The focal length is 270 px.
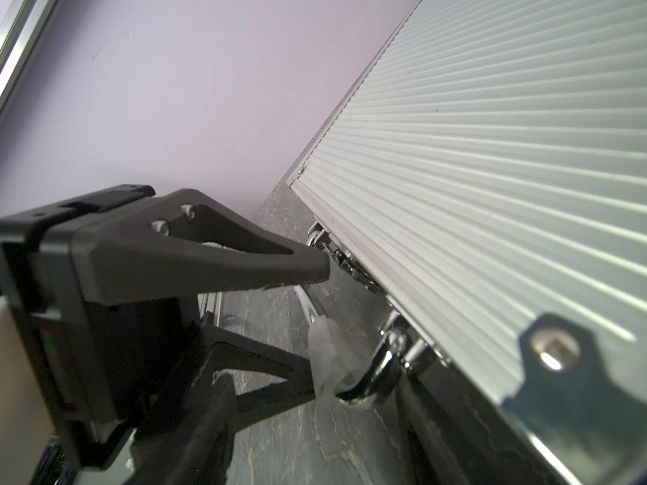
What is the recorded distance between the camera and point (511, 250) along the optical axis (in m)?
0.065

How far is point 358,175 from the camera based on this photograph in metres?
0.128

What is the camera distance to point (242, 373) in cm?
24.3

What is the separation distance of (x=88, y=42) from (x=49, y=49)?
5.5cm

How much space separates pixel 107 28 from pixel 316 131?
35.2cm

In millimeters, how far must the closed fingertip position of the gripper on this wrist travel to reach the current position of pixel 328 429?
70

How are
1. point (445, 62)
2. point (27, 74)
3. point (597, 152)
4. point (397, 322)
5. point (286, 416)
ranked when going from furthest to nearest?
1. point (27, 74)
2. point (286, 416)
3. point (445, 62)
4. point (397, 322)
5. point (597, 152)

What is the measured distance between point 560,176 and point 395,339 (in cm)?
5.9

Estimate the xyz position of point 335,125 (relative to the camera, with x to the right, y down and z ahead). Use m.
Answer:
(0.008, -0.073, 0.180)

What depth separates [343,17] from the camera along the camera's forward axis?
1.481 ft

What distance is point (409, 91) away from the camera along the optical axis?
0.444 feet

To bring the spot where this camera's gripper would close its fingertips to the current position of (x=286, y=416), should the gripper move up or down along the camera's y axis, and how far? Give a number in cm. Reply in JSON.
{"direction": "down", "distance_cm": 5.7}

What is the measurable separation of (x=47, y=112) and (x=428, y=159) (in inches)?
23.49

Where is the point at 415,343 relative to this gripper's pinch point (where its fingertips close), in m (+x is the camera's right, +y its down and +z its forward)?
(0.031, -0.020, -0.013)

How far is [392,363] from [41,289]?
11.1 centimetres

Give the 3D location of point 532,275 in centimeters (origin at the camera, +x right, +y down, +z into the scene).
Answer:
(4.4, 0.7, 6.0)

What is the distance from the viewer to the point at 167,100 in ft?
1.464

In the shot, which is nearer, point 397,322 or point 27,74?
point 397,322

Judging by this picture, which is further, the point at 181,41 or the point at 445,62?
the point at 181,41

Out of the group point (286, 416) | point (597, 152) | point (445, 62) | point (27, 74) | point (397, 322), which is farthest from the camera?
point (27, 74)

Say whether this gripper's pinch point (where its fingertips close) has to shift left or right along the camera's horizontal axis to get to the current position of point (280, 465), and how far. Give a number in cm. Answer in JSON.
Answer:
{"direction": "left", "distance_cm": 2.3}

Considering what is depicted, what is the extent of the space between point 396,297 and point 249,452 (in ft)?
0.585

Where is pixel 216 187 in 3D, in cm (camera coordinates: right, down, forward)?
(-21.1, -10.0, 52.3)

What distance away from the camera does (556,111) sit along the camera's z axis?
0.076m

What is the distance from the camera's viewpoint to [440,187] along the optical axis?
3.53 inches

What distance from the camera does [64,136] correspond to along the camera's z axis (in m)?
0.431
